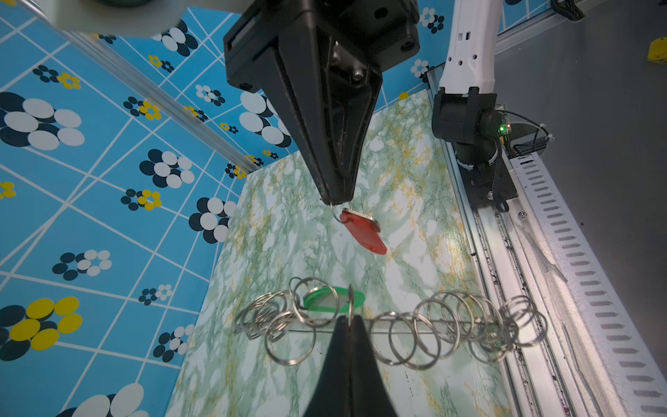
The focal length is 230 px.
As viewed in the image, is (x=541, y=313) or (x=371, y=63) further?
(x=541, y=313)

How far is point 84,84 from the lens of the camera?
22.87 inches

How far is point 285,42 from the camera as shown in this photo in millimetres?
108

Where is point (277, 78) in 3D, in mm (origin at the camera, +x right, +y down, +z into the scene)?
(-35, -54, 116)

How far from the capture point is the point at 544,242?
12.73 inches

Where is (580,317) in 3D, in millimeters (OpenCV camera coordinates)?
(271, 136, 272)

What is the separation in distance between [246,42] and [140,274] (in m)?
0.711

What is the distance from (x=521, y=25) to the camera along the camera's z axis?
54.4 centimetres

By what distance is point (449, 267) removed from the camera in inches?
14.64

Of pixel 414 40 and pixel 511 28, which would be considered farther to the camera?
pixel 511 28

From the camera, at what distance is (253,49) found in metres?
0.120

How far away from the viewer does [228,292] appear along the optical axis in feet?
2.051

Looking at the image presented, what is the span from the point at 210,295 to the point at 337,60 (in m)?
0.746

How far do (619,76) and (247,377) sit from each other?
0.832m

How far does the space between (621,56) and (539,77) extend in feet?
0.360

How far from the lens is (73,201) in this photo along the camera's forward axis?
1.705 ft

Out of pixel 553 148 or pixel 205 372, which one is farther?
pixel 205 372
